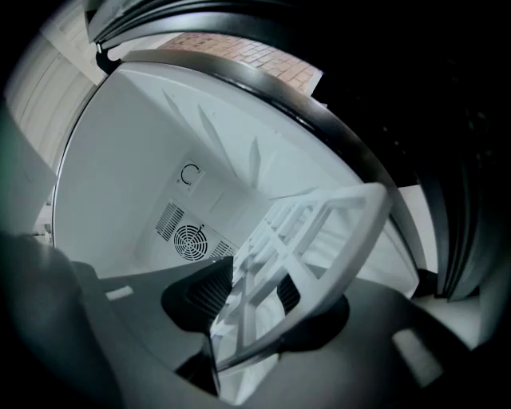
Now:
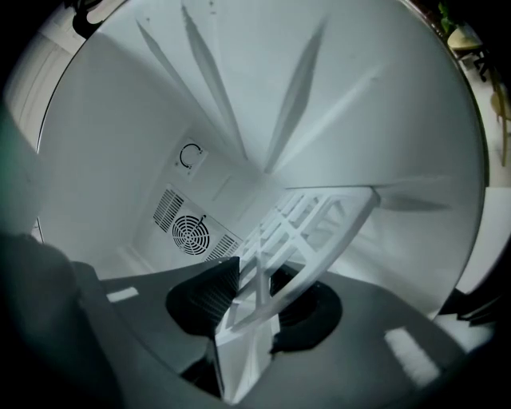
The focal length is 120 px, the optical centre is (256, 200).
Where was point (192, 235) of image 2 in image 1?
[191, 242]
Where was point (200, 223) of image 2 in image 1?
[199, 231]
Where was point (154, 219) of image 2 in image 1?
[156, 229]
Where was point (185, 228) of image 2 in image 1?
[186, 237]
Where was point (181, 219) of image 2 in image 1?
[182, 228]
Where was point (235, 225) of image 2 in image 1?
[230, 232]
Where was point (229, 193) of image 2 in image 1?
[223, 205]
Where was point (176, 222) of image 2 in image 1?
[177, 231]
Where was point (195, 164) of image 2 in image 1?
[194, 182]
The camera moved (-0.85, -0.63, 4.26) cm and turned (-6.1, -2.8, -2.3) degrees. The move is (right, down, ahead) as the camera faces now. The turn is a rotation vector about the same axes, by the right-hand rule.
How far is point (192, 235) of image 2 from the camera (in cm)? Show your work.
Same point in image 1: (191, 242)
Lens distortion: too large to triangulate
Depth: about 21.4 cm
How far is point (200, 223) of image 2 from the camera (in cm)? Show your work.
Same point in image 1: (199, 231)
Lens distortion: small
With the camera's turn undone = (199, 231) rotated by (6.1, 2.8, 2.3) degrees = (206, 215)
Shift in y = 215 - 223 = -8 px, too small to triangulate
Depth: about 21.2 cm
